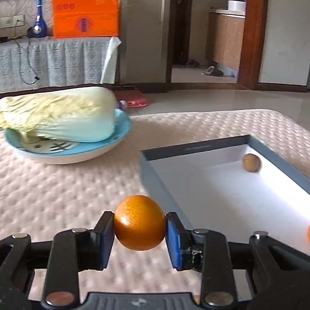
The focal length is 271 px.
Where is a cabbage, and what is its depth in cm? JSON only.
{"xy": [57, 118], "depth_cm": 38.1}
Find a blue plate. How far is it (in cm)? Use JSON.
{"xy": [121, 130], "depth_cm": 42.1}
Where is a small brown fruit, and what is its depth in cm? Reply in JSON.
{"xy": [251, 162], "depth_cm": 36.0}
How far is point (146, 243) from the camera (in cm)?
13.8
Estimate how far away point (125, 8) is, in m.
1.862
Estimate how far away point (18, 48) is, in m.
1.455
